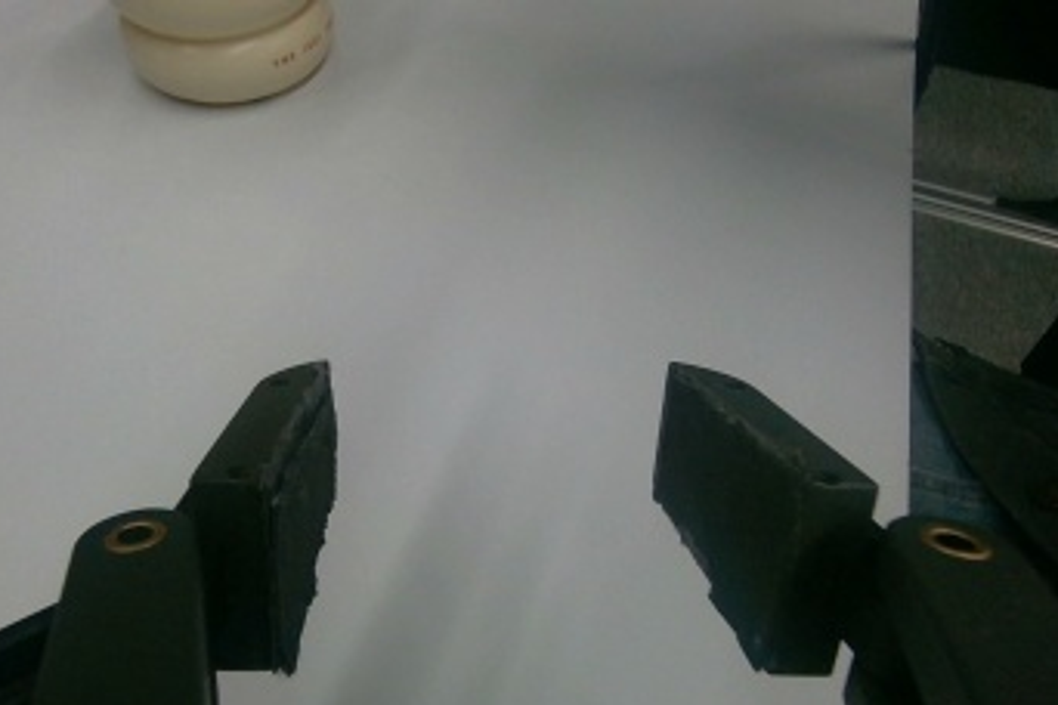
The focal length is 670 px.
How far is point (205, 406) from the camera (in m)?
0.226
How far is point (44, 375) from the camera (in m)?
0.233
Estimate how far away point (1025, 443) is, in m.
0.302
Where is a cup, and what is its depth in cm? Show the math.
Pixel: (224, 47)
Edges: (128, 52), (326, 52)
Span in pixels = 326 - 128 = 198 px
Physical span ~ 9.0 cm
Depth = focal length * physical span / span in pixels = 670 * 9.0 / 198 = 30.5 cm
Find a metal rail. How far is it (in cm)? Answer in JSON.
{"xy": [1006, 217], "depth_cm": 111.7}
